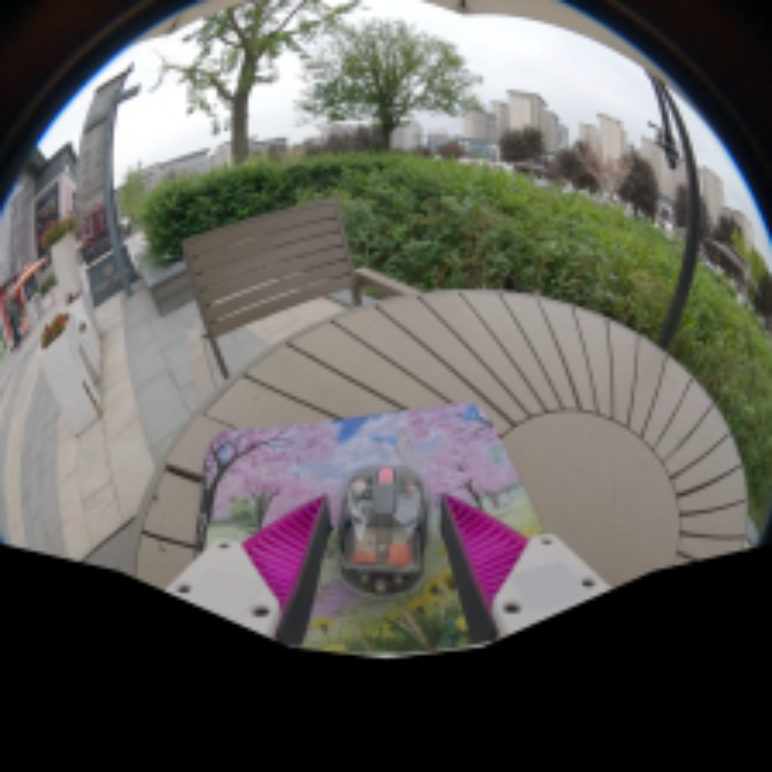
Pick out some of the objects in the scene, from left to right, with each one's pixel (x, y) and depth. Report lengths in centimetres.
1. brown slatted chair: [246, 270], 74.2 cm
2. floral mouse pad: [249, 477], 23.4 cm

